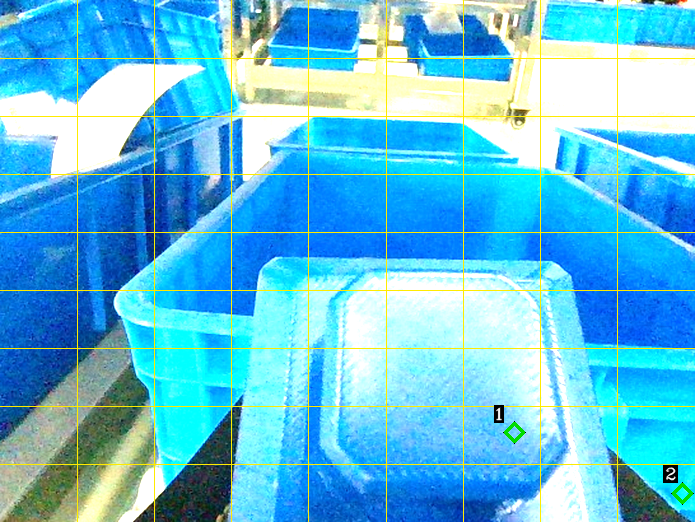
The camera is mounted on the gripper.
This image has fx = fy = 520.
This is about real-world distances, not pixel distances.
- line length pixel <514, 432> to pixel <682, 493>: 21.9 cm
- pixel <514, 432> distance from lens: 6.1 cm
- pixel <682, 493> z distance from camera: 22.0 cm
